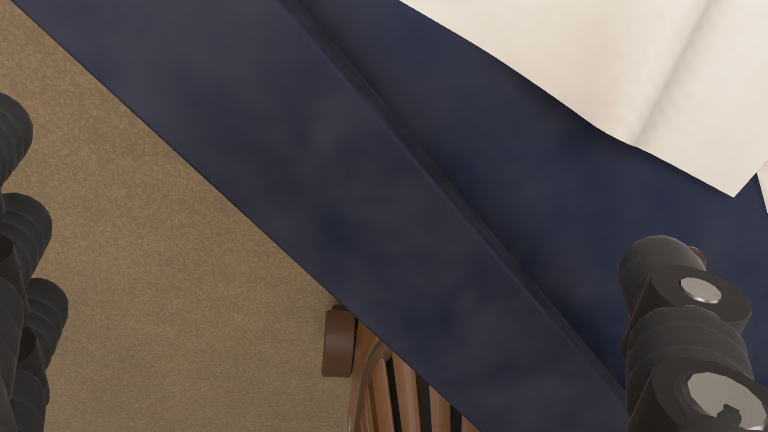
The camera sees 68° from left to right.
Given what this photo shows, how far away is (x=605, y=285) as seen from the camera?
0.256m

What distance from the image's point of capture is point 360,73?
0.203 meters

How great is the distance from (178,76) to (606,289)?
0.197 meters

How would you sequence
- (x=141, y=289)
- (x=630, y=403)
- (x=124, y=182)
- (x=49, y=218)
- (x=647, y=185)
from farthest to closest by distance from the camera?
(x=141, y=289) > (x=124, y=182) > (x=647, y=185) > (x=49, y=218) > (x=630, y=403)

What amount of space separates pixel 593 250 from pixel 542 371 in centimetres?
5.6

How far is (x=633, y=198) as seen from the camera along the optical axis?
0.768 feet

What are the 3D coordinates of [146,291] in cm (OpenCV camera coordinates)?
(-47.3, 15.0, 114.0)

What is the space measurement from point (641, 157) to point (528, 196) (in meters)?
0.046

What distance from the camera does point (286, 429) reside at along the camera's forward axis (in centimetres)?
135.4

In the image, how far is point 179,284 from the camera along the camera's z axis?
1135 millimetres

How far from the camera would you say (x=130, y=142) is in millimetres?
985

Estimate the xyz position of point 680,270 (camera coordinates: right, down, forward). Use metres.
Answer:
(0.064, 0.012, 0.123)

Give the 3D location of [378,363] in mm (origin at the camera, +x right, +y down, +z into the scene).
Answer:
(-9, 232, 900)

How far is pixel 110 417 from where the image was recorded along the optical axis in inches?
51.37

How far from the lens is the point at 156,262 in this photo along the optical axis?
110.7 cm

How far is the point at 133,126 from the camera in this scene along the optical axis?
0.972 meters

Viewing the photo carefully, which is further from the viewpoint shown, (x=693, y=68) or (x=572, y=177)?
(x=572, y=177)

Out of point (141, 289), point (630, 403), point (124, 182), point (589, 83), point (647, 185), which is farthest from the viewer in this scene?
point (141, 289)

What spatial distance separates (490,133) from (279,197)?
83mm

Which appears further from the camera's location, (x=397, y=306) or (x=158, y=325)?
(x=158, y=325)

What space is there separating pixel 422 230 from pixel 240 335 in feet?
3.535

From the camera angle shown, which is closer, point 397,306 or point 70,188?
point 397,306

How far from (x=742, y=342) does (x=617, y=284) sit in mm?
153
